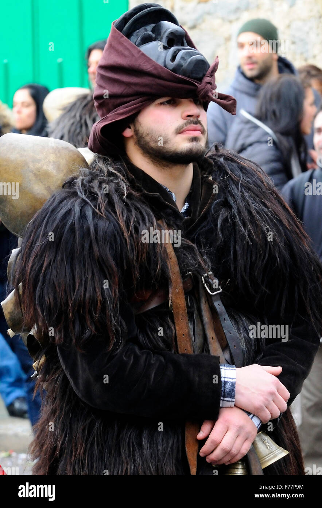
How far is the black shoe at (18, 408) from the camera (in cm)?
867.2
